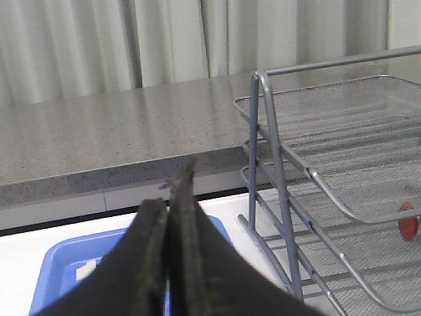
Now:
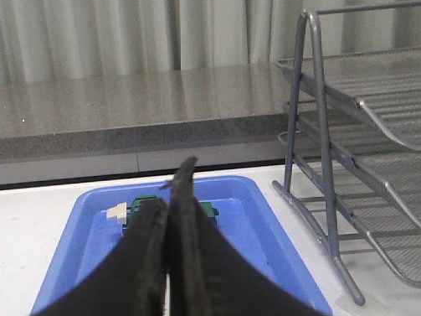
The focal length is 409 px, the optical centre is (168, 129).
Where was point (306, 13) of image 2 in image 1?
[258, 76]
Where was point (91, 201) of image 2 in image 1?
[60, 256]
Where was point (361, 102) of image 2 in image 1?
[314, 173]
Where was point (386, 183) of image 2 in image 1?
[341, 255]
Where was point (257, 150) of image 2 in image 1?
[222, 181]
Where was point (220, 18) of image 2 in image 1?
[179, 34]
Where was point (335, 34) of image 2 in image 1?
[290, 45]
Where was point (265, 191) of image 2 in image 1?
[232, 228]
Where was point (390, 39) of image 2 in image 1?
[342, 47]
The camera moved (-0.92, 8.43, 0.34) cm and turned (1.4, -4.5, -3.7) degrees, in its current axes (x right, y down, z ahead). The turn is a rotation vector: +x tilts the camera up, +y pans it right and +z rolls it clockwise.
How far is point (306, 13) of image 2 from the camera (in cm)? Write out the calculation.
Same point in image 1: (258, 76)
Lens distortion: small
With the camera's turn undone = (258, 76) rotated by (-1.4, 4.5, 3.7) degrees = (295, 92)
Disparity in y = 92 - 13 = 79 px
Pixels from centre = 92 - 129 = -37 px
Depth = (focal length * move down - pixels from centre * move ahead) / disparity = (409 * 8.43 - (-37) * 0.34) / 79 = (3447.87 - (-12.58)) / 79 = 3460.45 / 79 = 43.8 cm
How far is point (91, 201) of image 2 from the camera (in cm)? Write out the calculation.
Same point in image 1: (60, 256)
Lens distortion: small
With the camera's turn undone = (60, 256) rotated by (-1.4, 4.5, 3.7) degrees = (85, 258)
Disparity in y = 258 - 201 = 57 px
Pixels from centre = 258 - 129 = 129 px
Depth = (focal length * move down - pixels from centre * move ahead) / disparity = (409 * 8.43 - 129 * 0.34) / 57 = (3447.87 - 43.86) / 57 = 3404.01 / 57 = 59.7 cm
